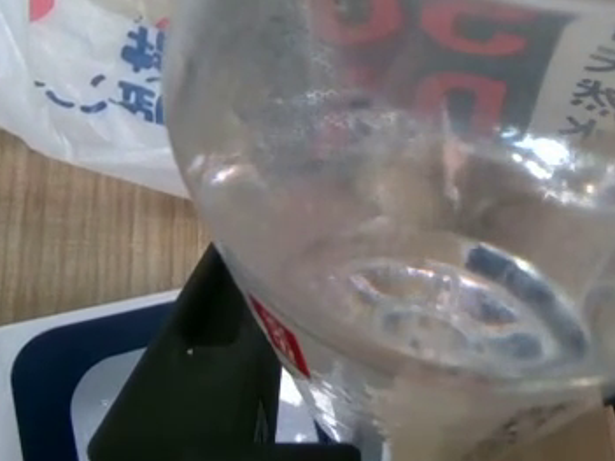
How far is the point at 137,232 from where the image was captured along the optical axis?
0.245 m

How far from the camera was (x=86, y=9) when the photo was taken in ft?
0.867

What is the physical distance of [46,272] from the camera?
22.4 centimetres

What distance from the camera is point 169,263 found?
0.251 m

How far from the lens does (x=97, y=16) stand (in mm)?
267

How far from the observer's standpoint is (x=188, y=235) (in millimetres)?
257

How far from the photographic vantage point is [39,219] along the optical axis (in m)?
0.226
